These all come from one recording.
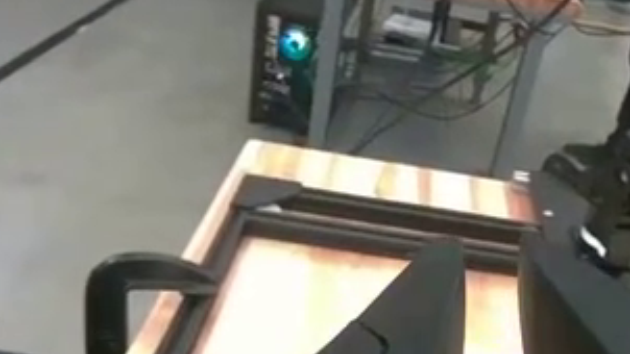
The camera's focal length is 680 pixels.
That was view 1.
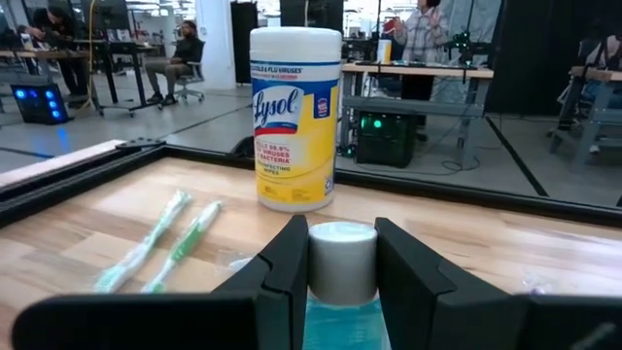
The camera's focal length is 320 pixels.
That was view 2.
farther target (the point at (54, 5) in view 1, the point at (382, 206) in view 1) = The point at (54, 5) in view 1.
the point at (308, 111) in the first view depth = 2.5 m.
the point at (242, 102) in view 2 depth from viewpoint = 5.3 m.
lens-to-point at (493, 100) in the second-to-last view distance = 2.8 m.
